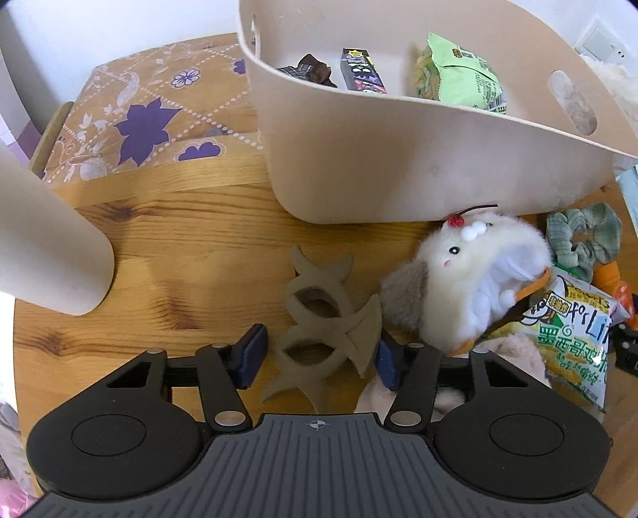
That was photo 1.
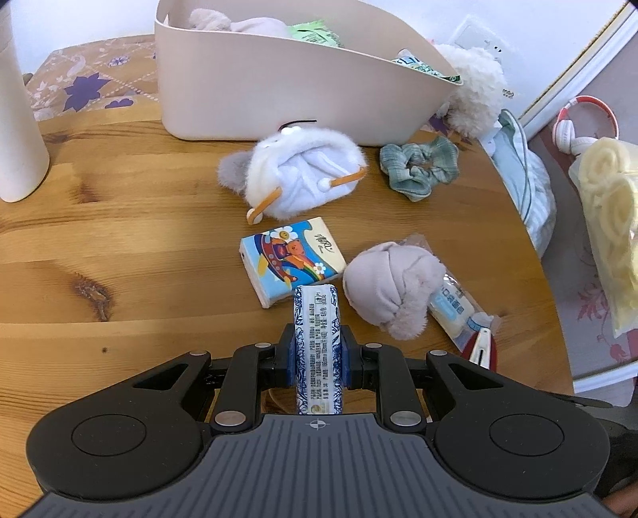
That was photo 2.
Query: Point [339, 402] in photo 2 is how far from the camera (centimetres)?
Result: 11.5 cm
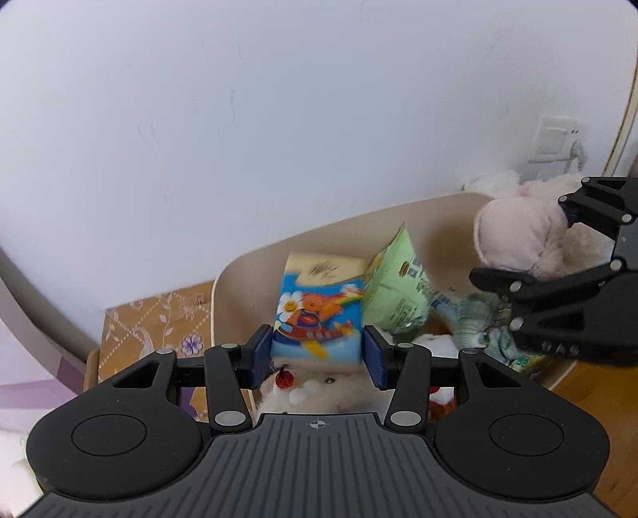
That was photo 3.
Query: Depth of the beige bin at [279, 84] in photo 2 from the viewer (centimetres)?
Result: 19.1 cm
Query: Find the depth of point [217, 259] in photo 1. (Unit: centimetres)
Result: 17.7 cm
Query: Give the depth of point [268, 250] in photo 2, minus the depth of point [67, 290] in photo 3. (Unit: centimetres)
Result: -11.6 cm
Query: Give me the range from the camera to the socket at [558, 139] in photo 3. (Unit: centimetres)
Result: 35.3 cm
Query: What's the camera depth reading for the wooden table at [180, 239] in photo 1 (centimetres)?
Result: 18.0 cm
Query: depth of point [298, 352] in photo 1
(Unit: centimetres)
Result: 15.9 cm
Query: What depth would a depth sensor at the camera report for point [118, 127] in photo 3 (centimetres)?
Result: 21.2 cm
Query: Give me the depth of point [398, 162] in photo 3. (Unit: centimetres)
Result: 33.6 cm
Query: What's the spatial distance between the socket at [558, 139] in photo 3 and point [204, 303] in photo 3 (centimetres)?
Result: 62.5 cm
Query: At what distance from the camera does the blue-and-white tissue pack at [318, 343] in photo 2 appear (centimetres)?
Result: 12.2 cm
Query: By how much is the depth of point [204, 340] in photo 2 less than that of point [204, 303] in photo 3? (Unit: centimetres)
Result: 19.6 cm
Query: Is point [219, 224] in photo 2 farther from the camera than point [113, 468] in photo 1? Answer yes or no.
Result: yes
